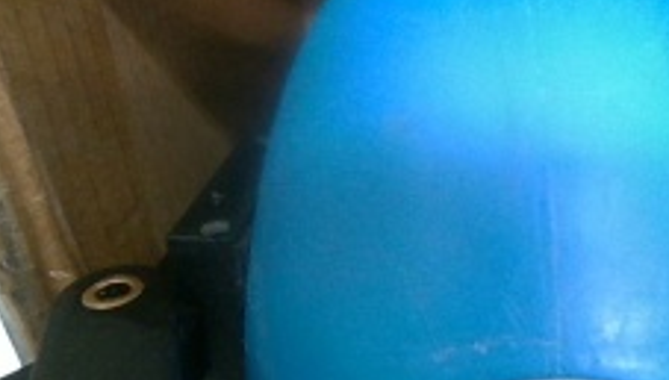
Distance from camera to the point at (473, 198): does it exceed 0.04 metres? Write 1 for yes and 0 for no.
1
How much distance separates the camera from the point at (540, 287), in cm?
6.0 centimetres.
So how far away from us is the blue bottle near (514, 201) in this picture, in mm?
62 millimetres.
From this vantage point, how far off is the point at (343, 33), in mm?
74 millimetres.
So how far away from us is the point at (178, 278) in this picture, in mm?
78 millimetres.
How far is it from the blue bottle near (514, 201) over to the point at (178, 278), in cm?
4.0 centimetres.
